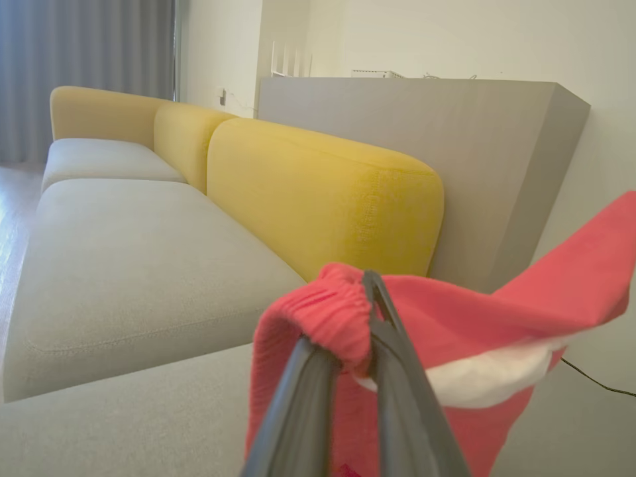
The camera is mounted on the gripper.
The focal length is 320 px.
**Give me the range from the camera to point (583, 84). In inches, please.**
It's about 31.4 inches away.

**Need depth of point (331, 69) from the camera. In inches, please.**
About 67.6 inches.

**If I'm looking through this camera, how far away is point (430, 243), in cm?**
84.9 centimeters from the camera.

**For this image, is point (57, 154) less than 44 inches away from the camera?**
no

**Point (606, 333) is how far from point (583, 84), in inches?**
approx 26.4 inches

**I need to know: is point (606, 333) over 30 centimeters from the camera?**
yes

